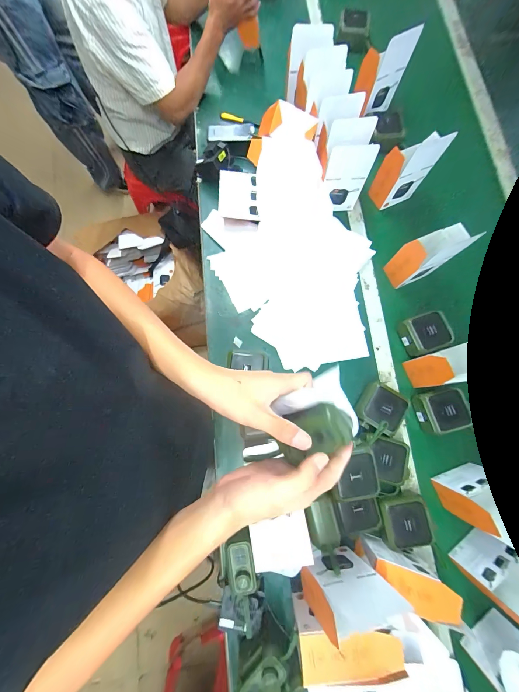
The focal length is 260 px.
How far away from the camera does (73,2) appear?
62.5 centimetres

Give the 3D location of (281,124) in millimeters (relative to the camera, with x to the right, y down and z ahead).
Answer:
(49, -486, 581)

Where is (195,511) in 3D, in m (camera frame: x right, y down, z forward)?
(-0.066, 0.171, 0.274)

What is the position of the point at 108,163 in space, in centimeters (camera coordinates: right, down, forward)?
(-81.1, -97.9, 142.1)

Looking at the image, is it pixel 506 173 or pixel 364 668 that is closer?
pixel 364 668

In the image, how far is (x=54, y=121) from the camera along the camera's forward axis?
1135mm

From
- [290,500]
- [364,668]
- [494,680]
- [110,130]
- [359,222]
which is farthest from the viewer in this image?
[110,130]

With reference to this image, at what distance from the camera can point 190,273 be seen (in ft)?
3.594

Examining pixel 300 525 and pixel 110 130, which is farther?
pixel 110 130

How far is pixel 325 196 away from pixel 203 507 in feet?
2.263

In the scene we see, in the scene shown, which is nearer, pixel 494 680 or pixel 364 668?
pixel 364 668

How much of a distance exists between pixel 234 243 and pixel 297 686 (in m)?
0.864

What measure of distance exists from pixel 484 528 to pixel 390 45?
1039 mm

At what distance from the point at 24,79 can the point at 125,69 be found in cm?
61.8

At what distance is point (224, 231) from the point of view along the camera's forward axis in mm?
707

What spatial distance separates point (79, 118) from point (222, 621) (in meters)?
1.749

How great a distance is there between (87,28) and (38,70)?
555 millimetres

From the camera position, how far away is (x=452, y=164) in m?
0.670

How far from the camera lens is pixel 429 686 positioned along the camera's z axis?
41.6 cm

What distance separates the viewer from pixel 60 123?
1.154 metres

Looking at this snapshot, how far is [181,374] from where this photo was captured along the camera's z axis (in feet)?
0.990

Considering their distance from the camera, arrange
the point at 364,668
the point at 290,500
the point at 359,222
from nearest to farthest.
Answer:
1. the point at 290,500
2. the point at 364,668
3. the point at 359,222

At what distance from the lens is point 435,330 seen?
1.943 ft
